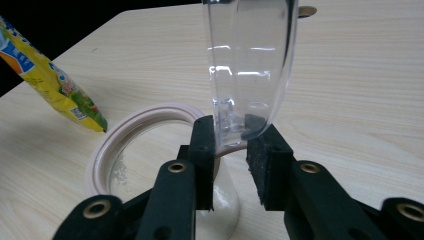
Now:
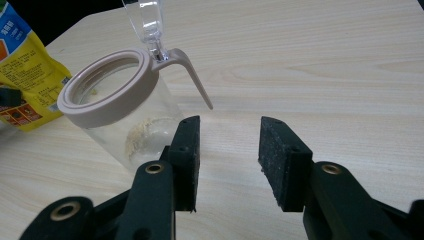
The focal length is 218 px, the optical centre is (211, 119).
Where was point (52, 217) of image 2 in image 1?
on the gripper
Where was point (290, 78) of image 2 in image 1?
[375, 151]
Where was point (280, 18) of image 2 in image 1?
[354, 55]
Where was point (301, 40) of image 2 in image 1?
[386, 94]
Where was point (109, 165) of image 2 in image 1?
hidden
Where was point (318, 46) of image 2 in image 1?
[413, 108]
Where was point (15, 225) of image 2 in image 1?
out of view
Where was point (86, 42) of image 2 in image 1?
[120, 44]
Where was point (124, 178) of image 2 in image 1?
out of view
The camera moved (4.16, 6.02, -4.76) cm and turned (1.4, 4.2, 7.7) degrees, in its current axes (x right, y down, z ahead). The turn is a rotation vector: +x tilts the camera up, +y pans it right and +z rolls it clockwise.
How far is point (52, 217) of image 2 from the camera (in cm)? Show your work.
Same point in image 1: it moves with the camera, so can't triangulate
Depth by eye ~ 5.4 cm
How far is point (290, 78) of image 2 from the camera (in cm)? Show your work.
Same point in image 1: (375, 151)
Lens distortion: small
With the camera's turn undone = (375, 151) rotated by (-1.4, -4.2, -7.7) degrees = (355, 134)
Disparity in x = 355 - 290 = 65 px
Pixels from centre = 355 - 211 = 144 px
Depth = (focal length * move right - pixels from centre * move ahead) / disparity = (218 * 4.16 - 144 * (-4.76)) / 65 = (906.88 - (-685.44)) / 65 = 1592.32 / 65 = 24.5 cm
